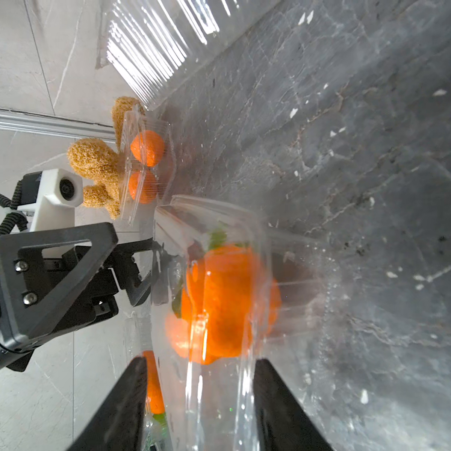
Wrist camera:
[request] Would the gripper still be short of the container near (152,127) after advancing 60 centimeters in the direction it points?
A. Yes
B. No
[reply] B. No
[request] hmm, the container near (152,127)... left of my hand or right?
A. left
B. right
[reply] A. left
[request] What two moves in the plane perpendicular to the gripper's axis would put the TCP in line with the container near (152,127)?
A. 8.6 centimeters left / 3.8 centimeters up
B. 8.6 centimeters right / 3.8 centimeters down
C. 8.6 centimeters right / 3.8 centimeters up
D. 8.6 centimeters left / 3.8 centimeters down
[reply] A. 8.6 centimeters left / 3.8 centimeters up
